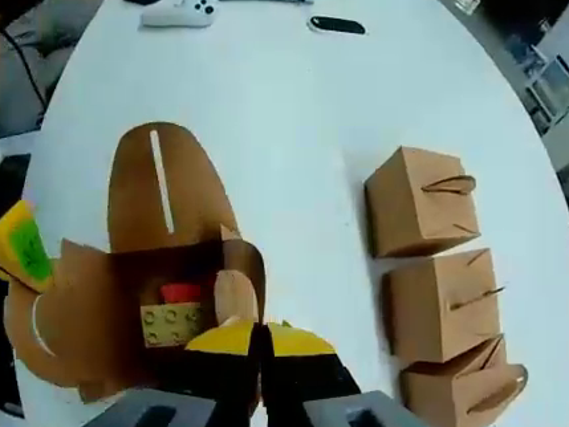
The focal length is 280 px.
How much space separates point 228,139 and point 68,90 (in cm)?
26.1

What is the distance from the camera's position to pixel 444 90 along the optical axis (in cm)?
47.5

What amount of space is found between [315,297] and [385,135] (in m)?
0.248

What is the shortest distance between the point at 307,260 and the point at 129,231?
17.7cm

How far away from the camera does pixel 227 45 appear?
374 millimetres

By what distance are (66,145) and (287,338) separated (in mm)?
338

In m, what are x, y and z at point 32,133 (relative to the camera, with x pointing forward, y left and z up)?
(0.365, 0.492, 0.148)

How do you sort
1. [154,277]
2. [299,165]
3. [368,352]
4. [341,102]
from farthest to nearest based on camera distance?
[341,102]
[299,165]
[368,352]
[154,277]

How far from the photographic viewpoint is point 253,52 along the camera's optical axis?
1.242 ft

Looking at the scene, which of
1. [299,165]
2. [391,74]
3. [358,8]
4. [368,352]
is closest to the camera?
[368,352]

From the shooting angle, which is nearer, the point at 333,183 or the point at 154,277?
the point at 154,277

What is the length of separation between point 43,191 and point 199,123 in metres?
0.211

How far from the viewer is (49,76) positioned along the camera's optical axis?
55.7 cm

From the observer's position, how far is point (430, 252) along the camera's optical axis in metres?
0.297

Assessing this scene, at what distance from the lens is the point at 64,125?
267 mm

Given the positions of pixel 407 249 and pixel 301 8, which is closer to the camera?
pixel 407 249

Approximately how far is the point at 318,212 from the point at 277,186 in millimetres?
54

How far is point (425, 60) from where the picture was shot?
50.5cm

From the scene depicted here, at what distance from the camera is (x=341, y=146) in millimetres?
347

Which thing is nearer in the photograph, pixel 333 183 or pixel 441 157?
pixel 441 157

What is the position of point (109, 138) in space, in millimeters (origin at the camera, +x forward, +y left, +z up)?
(277, 207, 87)

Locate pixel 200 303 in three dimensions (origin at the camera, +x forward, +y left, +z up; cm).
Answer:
(19.1, 6.0, -6.6)

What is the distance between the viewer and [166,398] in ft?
0.176
